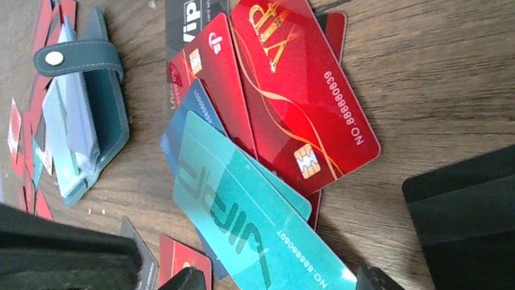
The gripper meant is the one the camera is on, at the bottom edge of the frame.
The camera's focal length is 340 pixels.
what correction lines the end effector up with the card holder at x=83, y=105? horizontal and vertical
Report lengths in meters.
0.129 m to the left, 0.014 m up.
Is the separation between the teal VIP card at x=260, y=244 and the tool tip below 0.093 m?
Yes.
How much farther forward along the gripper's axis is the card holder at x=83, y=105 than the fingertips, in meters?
0.143 m.
